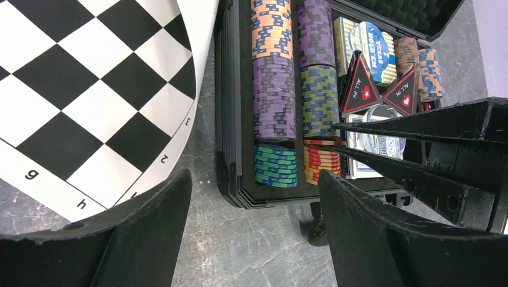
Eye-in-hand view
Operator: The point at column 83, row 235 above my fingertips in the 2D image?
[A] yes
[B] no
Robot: [B]
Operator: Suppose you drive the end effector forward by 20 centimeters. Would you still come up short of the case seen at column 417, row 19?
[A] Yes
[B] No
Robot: [A]
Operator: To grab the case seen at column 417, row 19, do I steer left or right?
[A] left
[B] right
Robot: [B]
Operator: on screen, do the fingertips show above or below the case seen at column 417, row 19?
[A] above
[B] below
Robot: [B]
